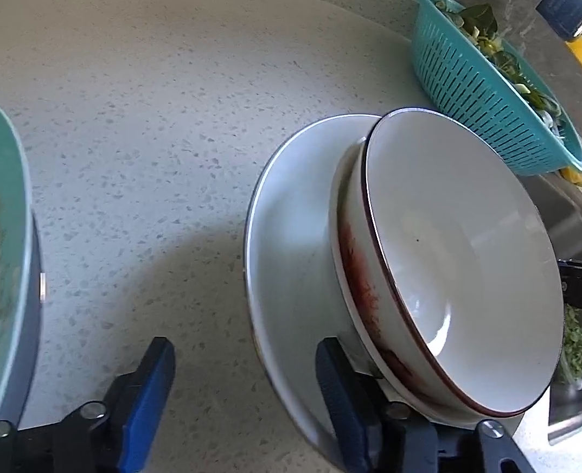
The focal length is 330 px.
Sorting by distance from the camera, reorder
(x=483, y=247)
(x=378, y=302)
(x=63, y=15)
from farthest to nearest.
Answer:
1. (x=63, y=15)
2. (x=483, y=247)
3. (x=378, y=302)

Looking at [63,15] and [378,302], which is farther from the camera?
[63,15]

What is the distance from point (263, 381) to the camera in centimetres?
15.4

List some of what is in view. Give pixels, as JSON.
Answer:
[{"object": "bowls", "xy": [454, 257]}]

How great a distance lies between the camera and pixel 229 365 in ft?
0.494

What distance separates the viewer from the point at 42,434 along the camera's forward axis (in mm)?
58

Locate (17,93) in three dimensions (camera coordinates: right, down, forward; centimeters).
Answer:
(-19.2, -11.2, 16.6)

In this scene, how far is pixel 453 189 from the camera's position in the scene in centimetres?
15.0

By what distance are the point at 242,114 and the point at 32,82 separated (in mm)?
165

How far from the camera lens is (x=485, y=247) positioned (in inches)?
5.93

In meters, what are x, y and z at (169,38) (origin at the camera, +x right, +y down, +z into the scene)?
(-0.097, -0.173, 0.238)

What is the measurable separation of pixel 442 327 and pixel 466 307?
0.058ft

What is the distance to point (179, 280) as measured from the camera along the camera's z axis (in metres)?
0.160

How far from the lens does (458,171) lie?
5.79 inches

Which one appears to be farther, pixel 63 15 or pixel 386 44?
pixel 386 44

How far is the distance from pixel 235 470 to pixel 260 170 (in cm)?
17.1

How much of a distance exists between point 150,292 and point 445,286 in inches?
5.74

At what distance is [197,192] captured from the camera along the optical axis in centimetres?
18.5
